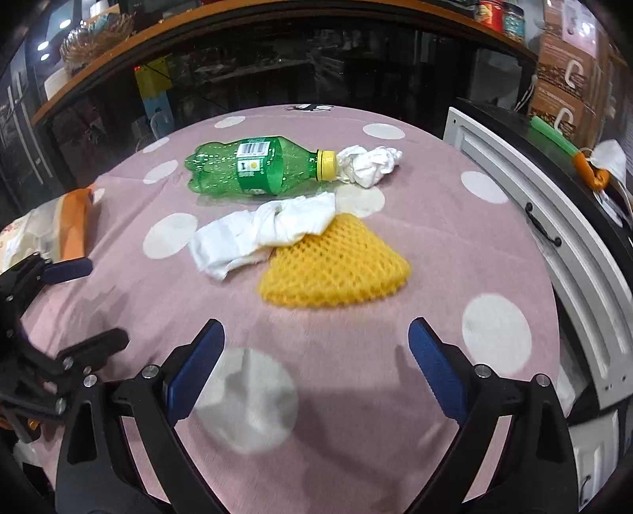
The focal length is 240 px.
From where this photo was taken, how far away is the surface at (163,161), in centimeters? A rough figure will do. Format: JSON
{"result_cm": 35}
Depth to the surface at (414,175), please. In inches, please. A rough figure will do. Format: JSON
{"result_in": 11}
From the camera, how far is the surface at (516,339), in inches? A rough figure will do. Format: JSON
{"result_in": 5}
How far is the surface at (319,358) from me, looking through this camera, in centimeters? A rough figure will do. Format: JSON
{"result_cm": 14}
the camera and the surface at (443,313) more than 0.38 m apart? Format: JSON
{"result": false}
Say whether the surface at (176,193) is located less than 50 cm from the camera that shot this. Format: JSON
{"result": true}
